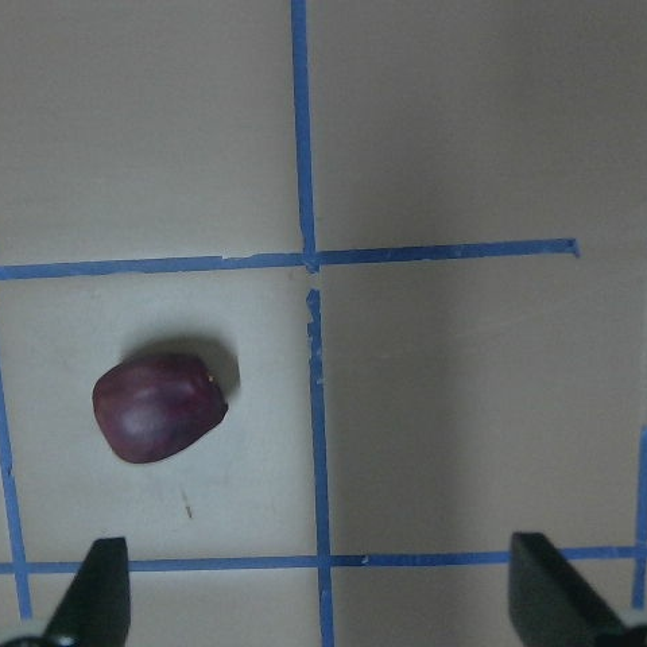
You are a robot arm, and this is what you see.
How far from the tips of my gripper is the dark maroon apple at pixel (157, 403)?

It measures 25.2 cm.

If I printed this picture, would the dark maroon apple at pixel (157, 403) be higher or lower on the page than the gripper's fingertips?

In the picture, the dark maroon apple at pixel (157, 403) appears higher than the gripper's fingertips.

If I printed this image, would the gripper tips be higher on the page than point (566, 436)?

No.

